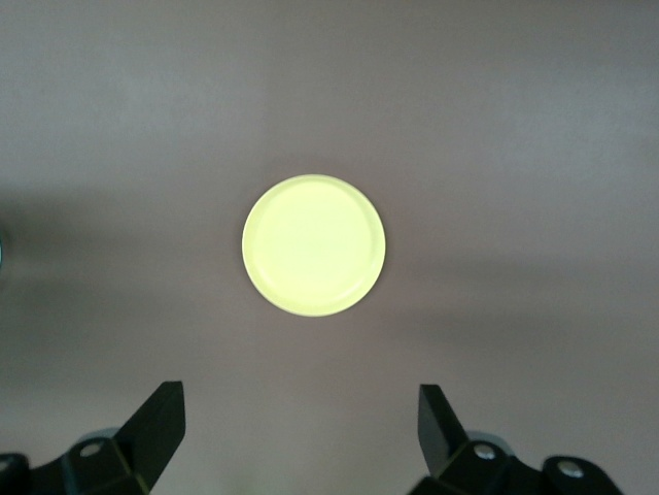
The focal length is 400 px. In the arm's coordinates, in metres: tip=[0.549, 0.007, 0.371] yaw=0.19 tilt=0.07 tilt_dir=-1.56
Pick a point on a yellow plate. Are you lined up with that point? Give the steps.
Yellow plate: at (314, 232)
Where the gripper would land: (324, 243)
Offset right in the image ≈ -0.013 m
Offset up in the image ≈ 0.014 m
Image right, in the arm's axes = (cos(yaw), sin(yaw)) = (cos(0.19), sin(0.19)) = (0.982, 0.189)
Image up, in the arm's axes = (-sin(yaw), cos(yaw)) = (-0.189, 0.982)
Move = offset right × image right + offset up × image up = -0.013 × (0.982, 0.189) + 0.014 × (-0.189, 0.982) = (-0.015, 0.011) m
Target = tip + move = (0.549, 0.007) + (-0.015, 0.011) = (0.534, 0.018) m
Length of the move = √((-0.015)² + 0.011²) = 0.019 m
Lined up (within 0.02 m)? 0.019 < 0.02, so yes
